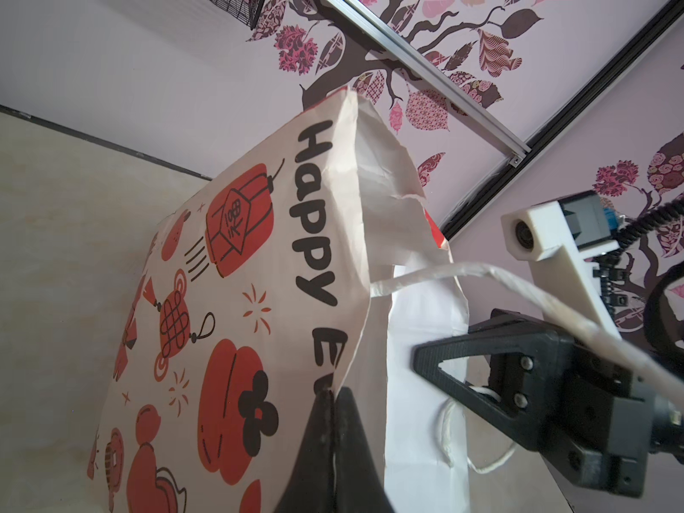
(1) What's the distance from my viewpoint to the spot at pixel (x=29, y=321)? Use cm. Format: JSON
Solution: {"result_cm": 30.7}
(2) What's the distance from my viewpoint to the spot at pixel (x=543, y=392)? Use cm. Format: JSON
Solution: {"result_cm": 17.3}
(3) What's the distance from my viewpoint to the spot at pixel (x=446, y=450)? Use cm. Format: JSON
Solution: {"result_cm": 18.7}
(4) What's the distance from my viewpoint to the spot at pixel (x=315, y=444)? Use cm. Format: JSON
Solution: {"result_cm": 7.1}
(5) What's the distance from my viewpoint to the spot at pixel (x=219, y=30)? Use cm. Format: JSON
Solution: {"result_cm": 49.3}
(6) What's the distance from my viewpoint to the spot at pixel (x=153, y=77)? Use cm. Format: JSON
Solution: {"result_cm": 50.8}
